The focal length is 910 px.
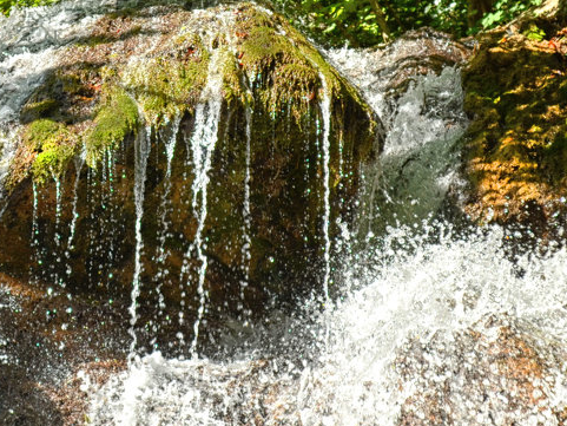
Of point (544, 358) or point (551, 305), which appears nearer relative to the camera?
point (544, 358)

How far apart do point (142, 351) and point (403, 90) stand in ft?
11.4

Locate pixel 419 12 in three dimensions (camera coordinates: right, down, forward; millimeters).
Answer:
(1491, -2263, 10868)

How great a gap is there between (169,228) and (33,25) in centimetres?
260

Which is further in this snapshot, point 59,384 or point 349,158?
point 349,158

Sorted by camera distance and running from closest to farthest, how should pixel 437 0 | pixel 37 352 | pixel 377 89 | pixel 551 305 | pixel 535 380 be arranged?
pixel 535 380
pixel 37 352
pixel 551 305
pixel 377 89
pixel 437 0

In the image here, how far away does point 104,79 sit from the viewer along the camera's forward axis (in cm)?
637

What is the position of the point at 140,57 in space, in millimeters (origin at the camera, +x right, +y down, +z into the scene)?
(-1030, -1122, 6561)

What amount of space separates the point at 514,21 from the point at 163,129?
3802 mm

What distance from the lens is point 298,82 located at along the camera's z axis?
20.9ft

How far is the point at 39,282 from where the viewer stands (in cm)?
563

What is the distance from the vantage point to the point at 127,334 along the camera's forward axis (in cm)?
577

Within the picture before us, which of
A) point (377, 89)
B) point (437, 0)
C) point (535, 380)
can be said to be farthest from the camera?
point (437, 0)

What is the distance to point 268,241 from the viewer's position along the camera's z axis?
20.7 ft

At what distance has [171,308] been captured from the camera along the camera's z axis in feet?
19.7

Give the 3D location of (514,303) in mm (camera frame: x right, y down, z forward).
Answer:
(1481, 600, 6285)

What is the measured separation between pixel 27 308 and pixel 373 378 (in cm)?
214

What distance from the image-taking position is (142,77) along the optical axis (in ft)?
20.8

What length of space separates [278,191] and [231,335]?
1.03m

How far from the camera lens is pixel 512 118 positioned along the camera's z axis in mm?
7424

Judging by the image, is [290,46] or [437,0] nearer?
[290,46]

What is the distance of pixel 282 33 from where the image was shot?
684cm

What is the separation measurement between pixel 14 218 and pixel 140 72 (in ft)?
4.79
